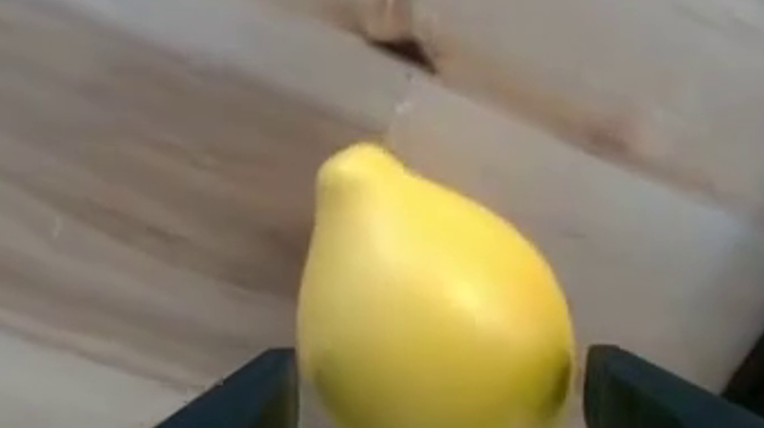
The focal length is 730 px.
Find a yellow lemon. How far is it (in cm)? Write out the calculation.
Position in the image: (436, 321)
Edges: (305, 262), (563, 410)
Apparent size = sqrt((563 - 305)**2 + (410 - 262)**2) = 297 px
Physical size ~ 4.7 cm
Depth = focal length * physical size / apparent size = 730 * 4.7 / 297 = 11.6 cm
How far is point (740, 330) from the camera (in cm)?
15.0
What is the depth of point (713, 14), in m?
0.127
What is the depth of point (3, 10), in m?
0.121
